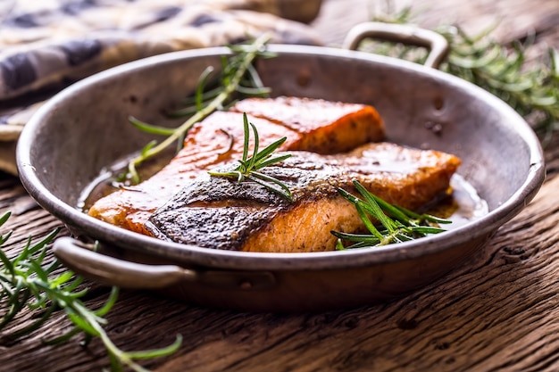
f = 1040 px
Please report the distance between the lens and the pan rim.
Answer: ~41.7 centimetres.
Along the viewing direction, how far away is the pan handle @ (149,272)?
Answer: ~40.4 centimetres.
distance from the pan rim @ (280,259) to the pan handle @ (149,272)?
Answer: ~5.3 centimetres.
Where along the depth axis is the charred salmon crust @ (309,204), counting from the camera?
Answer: ~47.8 centimetres.
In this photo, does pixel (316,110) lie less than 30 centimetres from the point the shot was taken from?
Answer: No.
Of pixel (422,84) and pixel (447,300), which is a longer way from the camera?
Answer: Pixel (422,84).
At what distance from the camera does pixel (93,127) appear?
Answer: ~59.1 centimetres.
